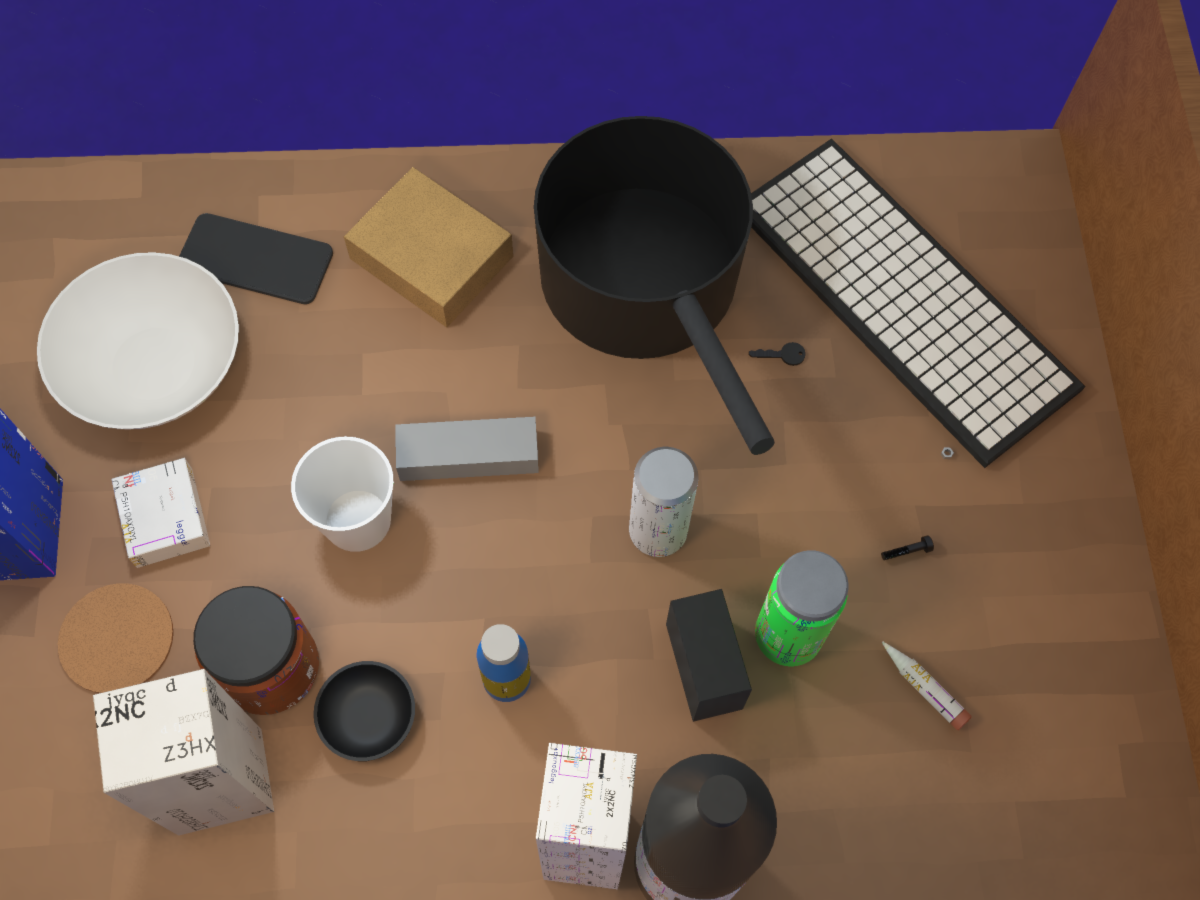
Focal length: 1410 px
### How much distance separates the camera from the key located at (785, 353), in metres?
about 1.35 metres

### How much distance separates the camera from the bottle located at (504, 663), in metres?
about 1.12 metres

### How much distance separates the camera from the phone located at (258, 257), in metres?
about 1.38 metres

### How much distance separates the camera from the spot at (963, 358), in metres?
about 1.33 metres

### How much distance separates the camera from the pot located at (648, 243), in metres?
about 1.39 metres

### How much distance separates the camera from the spot at (908, 219), in metres?
about 1.40 metres

### how far behind the spot at (121, 815), depth-wise, is the spot at (806, 198), in metres?
about 0.23 metres

### how far away is the spot at (830, 396) from the camera in this shot
Answer in metres.
about 1.33 metres

